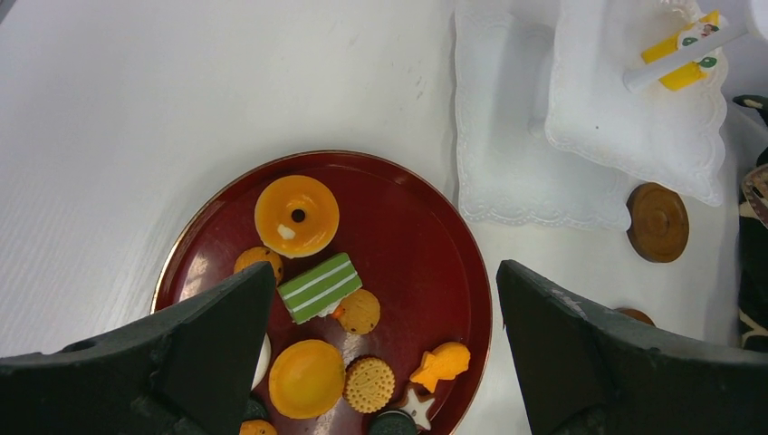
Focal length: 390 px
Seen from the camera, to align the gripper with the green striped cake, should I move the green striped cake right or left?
right
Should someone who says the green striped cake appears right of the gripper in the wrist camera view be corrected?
yes
